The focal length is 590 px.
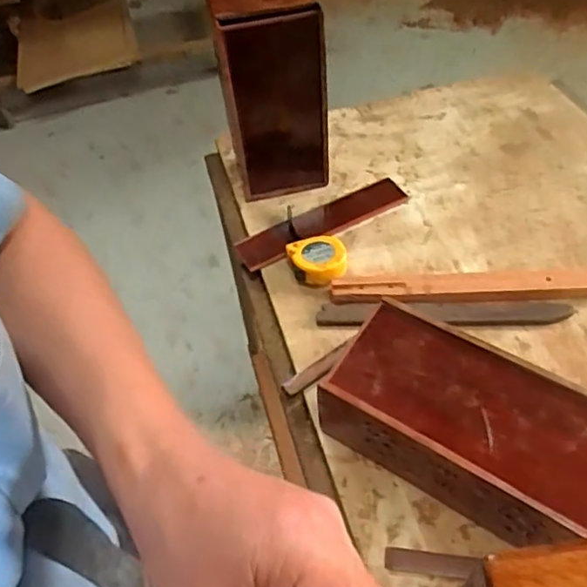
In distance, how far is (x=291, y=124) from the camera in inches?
32.18

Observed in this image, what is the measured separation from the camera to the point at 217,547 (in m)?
0.236

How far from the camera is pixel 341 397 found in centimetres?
53.6

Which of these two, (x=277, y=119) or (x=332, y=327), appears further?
(x=277, y=119)

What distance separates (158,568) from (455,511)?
384 mm

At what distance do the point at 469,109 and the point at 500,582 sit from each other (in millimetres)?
864

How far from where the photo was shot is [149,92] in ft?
7.346

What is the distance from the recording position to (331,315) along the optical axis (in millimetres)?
694

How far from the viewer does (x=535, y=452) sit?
50.4 cm

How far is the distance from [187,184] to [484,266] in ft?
4.432

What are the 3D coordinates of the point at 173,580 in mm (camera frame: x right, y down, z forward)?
(-46, 111, 238)

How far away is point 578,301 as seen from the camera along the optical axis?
27.77 inches

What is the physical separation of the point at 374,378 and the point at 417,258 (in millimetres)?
266

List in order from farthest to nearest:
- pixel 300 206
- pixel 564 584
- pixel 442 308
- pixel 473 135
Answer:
pixel 473 135 → pixel 300 206 → pixel 442 308 → pixel 564 584

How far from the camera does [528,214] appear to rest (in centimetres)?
80.8

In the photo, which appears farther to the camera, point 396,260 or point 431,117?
point 431,117

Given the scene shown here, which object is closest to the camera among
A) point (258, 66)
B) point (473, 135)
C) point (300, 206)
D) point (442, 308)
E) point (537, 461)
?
point (537, 461)

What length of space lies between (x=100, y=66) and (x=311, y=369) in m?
2.024

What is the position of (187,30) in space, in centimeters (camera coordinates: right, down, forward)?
(-43.3, -108.8, 235.5)

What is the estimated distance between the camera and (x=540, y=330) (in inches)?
26.73

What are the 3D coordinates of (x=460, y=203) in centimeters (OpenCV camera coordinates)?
(23.8, -12.9, 82.2)

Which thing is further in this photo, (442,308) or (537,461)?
(442,308)

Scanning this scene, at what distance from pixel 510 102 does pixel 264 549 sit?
0.969 m
